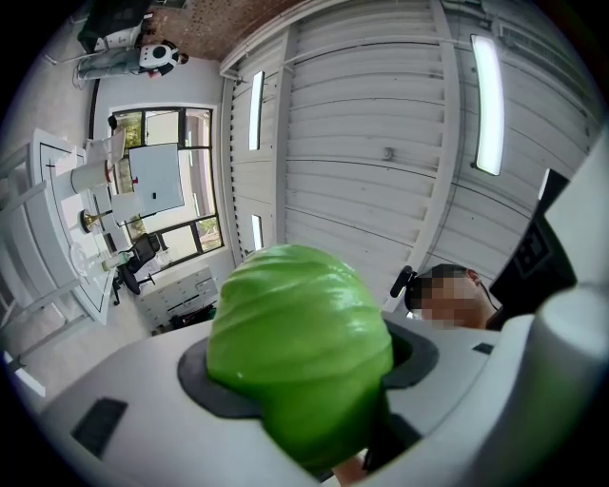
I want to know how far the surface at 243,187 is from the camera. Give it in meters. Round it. 2.82 meters
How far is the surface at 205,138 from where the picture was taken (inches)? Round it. 95 inches
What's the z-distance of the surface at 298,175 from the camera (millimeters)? 1885 millimeters
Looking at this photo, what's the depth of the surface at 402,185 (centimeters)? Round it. 120 centimeters
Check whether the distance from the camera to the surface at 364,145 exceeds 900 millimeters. yes
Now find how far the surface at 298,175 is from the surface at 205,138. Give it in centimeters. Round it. 270 centimeters
